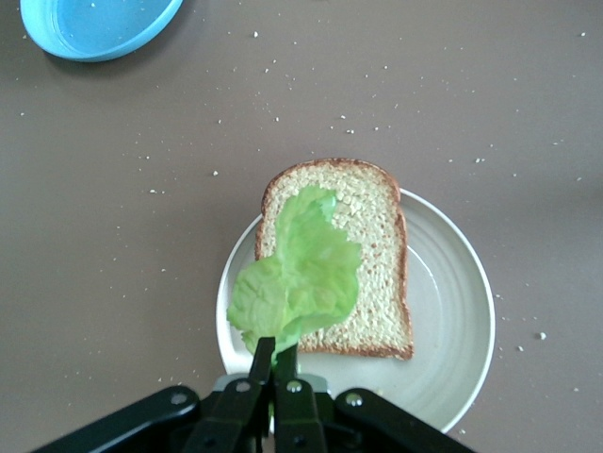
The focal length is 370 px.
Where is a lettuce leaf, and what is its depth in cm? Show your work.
Pixel: (298, 292)
Opposite edges: (270, 256), (351, 309)
Size in pixels = √((351 − 270)² + (309 − 256)²) = 97 px
True size ≈ 4.3 cm
Depth = focal length × true size / size in pixels = 370 × 4.3 / 97 = 16.4 cm
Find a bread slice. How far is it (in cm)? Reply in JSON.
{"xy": [378, 329], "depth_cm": 25.5}
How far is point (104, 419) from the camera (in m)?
0.100
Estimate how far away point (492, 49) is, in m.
0.314
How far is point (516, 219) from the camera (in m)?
0.280
